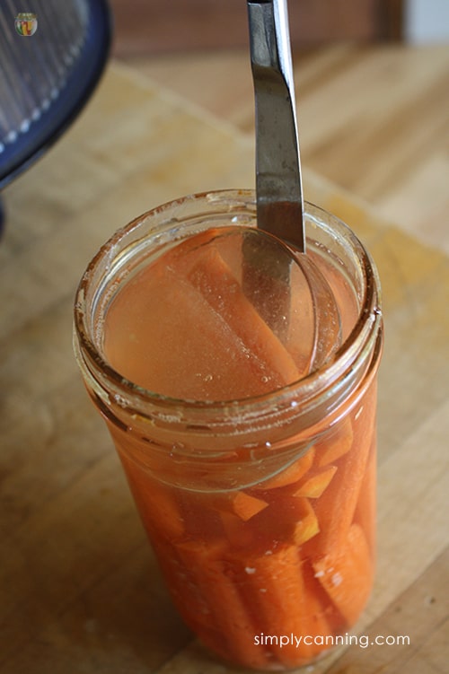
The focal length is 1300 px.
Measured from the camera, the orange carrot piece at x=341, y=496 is 386 millimeters away.
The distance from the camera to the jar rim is 343 millimeters.
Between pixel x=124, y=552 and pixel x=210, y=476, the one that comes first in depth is pixel x=210, y=476.
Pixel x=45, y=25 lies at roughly 457 millimeters from the camera.
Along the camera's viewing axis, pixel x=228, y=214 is 409 millimeters out.
